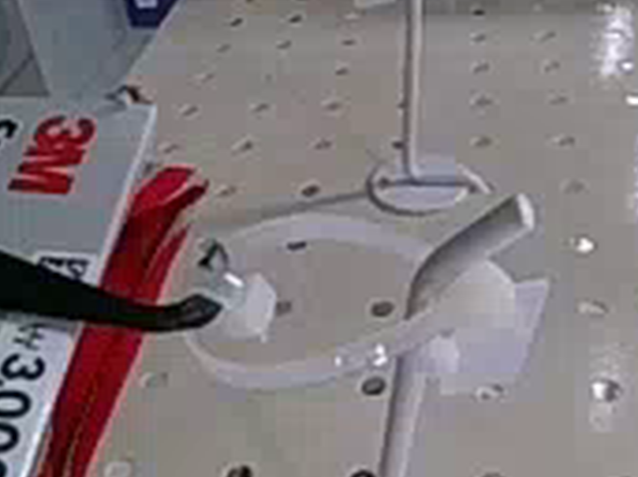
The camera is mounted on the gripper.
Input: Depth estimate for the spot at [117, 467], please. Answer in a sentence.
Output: It's roughly 19.2 centimeters from the lens.
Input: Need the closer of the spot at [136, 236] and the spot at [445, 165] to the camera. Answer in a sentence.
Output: Pretty sure it's the spot at [136, 236].
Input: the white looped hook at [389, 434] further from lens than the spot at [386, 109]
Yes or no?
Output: No
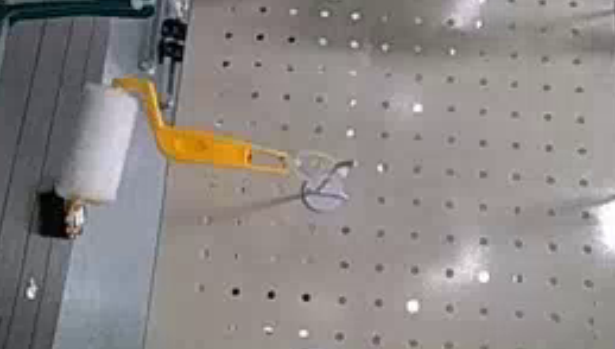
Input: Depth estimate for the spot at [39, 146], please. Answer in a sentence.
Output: It's roughly 74.6 centimeters from the lens.
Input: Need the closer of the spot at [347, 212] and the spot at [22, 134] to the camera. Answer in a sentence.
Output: Pretty sure it's the spot at [347, 212].
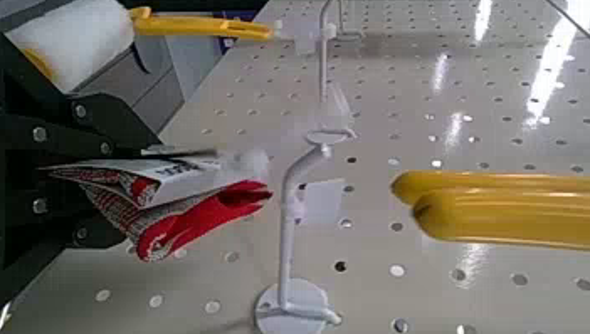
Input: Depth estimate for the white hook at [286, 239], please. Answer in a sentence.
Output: It's roughly 12.6 centimeters from the lens.
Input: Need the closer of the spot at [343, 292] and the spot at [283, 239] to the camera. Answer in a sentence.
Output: Pretty sure it's the spot at [283, 239].
